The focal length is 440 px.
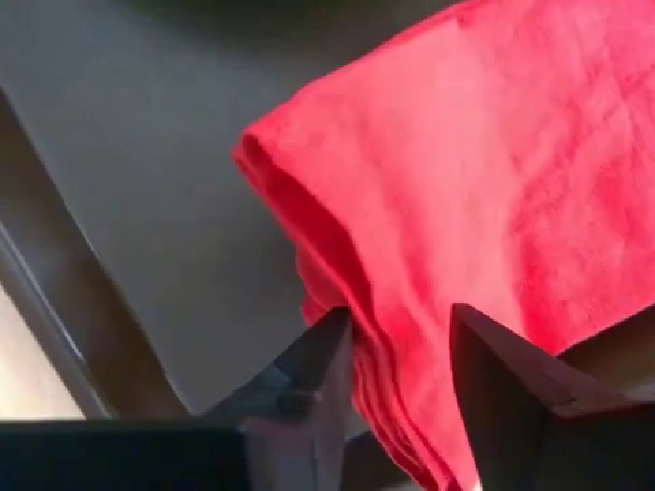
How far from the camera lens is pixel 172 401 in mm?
174

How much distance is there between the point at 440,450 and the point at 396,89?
0.315 feet

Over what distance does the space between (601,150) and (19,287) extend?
19.5 centimetres

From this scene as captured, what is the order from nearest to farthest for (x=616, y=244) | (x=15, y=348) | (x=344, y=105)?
(x=344, y=105) < (x=616, y=244) < (x=15, y=348)

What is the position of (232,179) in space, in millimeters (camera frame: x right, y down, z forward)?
(-34, -24, 163)

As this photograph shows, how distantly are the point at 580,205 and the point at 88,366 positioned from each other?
174mm

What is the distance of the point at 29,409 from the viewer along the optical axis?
18.4cm

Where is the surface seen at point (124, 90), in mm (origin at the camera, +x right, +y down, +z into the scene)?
(-71, -55, 160)

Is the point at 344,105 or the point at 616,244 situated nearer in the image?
the point at 344,105

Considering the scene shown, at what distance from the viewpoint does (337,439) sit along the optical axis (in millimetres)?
78

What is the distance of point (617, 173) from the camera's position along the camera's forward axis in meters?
0.136

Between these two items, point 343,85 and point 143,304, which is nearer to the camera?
point 343,85

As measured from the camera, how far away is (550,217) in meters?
0.136

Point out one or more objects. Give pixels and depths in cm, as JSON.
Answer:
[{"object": "red napkin", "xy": [527, 177], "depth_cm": 13.4}]

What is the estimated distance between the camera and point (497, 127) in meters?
0.130

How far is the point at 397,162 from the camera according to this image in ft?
0.377

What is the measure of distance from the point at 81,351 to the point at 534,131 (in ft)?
0.548

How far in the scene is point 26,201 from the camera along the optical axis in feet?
0.514
